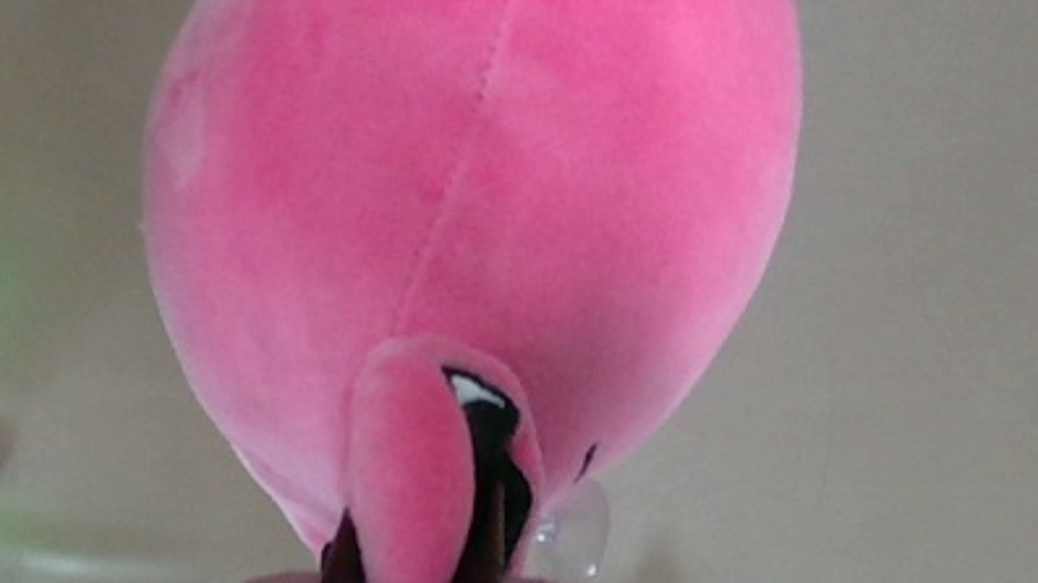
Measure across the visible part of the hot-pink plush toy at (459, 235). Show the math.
Actual size: about 11.2 cm
Opposite edges: (171, 57), (694, 380)
Size in pixels = sqrt((694 - 171)^2 + (380 - 57)^2) = 615 px
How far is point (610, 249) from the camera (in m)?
0.169
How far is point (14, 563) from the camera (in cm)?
88.8
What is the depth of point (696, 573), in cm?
83.2
